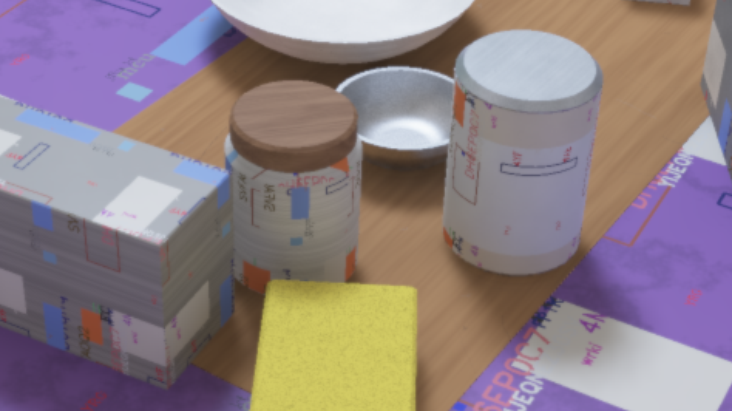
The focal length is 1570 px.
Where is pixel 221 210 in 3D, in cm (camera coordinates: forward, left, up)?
(74.0, 6.8, -0.3)

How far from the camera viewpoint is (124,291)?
719 mm

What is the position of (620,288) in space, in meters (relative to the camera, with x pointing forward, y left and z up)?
(0.818, -0.132, -0.043)

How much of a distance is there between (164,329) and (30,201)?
0.276 feet

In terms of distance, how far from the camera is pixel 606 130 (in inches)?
36.71

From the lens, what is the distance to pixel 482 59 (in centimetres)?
78.3

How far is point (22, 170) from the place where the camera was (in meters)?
0.732

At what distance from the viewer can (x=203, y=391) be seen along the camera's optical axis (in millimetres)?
746

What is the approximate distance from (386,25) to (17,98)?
0.239 m

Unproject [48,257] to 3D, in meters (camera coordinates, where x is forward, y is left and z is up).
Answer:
(0.730, 0.147, -0.024)

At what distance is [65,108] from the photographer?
93.2 cm

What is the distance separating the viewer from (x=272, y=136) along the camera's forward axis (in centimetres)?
74.8

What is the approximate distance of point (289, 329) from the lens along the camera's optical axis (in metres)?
0.728

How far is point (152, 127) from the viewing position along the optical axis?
0.918 m
